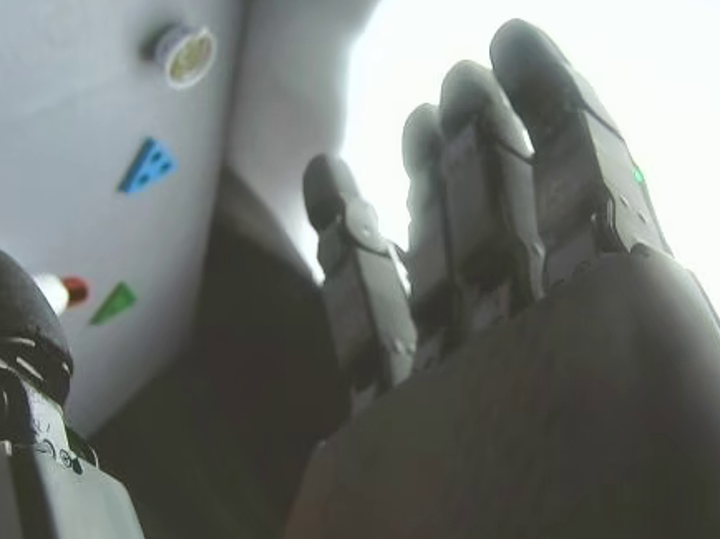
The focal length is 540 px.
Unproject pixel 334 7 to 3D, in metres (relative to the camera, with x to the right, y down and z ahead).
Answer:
(-0.017, -0.181, 0.383)

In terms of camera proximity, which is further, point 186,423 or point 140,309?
point 186,423

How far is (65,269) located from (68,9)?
0.761 feet

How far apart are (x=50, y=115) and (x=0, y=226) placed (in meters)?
0.083

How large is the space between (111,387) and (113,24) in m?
0.538

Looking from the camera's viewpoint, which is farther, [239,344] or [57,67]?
[239,344]

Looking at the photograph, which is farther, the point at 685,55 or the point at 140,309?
the point at 140,309

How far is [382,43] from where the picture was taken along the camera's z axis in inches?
14.85

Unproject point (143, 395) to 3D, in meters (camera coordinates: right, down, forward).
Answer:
(-0.327, 0.193, 0.882)

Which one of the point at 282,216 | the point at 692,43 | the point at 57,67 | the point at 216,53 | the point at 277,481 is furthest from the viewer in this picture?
the point at 277,481

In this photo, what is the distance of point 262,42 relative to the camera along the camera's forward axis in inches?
17.34

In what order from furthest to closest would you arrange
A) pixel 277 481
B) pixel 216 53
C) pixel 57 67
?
pixel 277 481, pixel 216 53, pixel 57 67

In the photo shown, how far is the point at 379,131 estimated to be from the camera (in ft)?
1.417

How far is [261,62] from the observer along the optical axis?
0.454 m

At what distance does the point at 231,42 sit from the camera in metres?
0.436

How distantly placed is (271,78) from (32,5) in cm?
19.9

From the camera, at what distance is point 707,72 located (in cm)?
25.5

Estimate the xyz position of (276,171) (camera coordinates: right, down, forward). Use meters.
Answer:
(-0.080, -0.095, 0.546)

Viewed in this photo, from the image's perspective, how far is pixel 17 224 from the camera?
385 mm

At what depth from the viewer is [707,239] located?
31.2cm

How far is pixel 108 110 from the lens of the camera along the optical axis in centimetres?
38.1

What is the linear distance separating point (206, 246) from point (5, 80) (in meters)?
0.385

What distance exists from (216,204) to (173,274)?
0.097 metres
